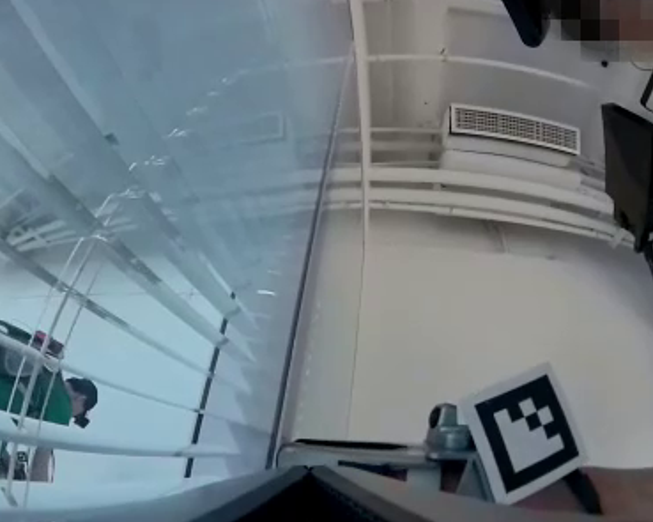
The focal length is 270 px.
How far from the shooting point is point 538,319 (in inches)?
66.53

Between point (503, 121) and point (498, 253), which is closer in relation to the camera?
point (503, 121)

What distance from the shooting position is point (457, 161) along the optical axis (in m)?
1.827

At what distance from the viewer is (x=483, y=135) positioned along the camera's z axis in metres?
1.652

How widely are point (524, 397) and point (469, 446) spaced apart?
0.042 m

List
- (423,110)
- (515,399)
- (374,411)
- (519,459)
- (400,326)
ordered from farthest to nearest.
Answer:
(423,110)
(400,326)
(374,411)
(515,399)
(519,459)

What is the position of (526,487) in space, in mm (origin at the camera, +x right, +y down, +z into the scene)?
(106, 105, 87)

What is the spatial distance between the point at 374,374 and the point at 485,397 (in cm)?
152.7

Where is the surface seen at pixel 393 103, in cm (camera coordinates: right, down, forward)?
(55.0, -129.5, 211.9)

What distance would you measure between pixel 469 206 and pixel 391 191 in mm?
574

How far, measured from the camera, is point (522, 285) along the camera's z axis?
1881 mm

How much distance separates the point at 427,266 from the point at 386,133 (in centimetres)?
108.9

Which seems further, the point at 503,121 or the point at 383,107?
the point at 383,107

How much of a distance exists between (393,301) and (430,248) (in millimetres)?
623

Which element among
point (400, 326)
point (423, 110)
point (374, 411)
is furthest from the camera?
point (423, 110)

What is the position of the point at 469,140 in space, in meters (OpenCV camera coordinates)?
(0.965, -0.847, 1.733)

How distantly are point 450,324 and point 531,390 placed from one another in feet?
5.825

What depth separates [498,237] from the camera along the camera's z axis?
2211 millimetres

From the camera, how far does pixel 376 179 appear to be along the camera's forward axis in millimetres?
1841

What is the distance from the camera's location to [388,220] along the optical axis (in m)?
2.379

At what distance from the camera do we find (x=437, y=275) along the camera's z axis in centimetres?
197.2

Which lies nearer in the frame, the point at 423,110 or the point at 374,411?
the point at 374,411

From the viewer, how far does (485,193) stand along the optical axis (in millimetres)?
1907
